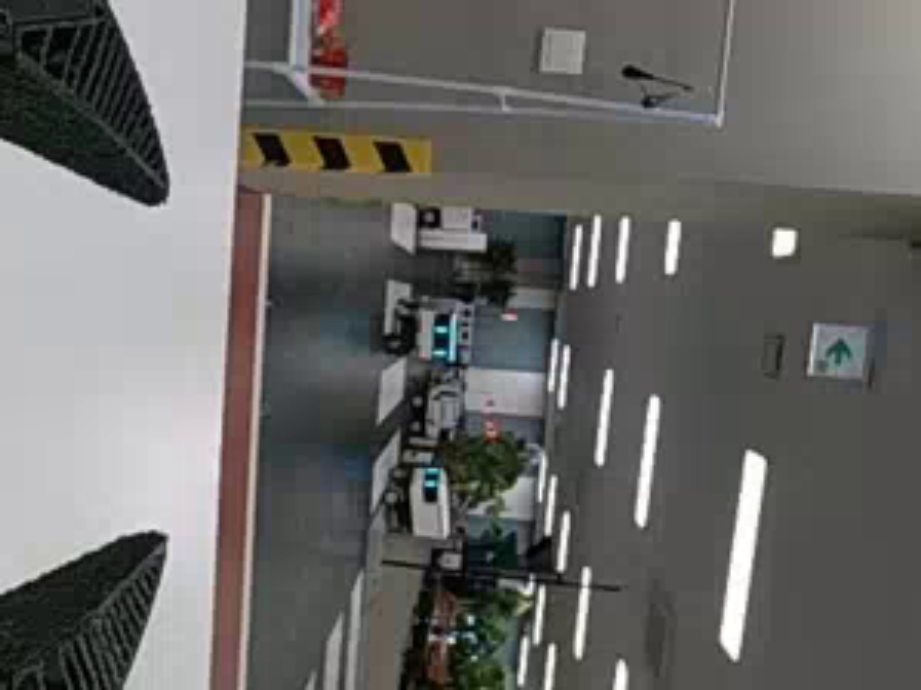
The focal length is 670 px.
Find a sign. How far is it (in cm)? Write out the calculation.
Pixel: (842, 340)
Edges: (811, 352), (870, 352)
Size in the image = 870 - 811 = 59 px
True size ~ 24.0 cm
Depth = focal length * true size / size in the image = 670 * 24.0 / 59 = 272.5 cm
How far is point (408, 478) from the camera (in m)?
8.062
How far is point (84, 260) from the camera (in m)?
0.341
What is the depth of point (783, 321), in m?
3.790
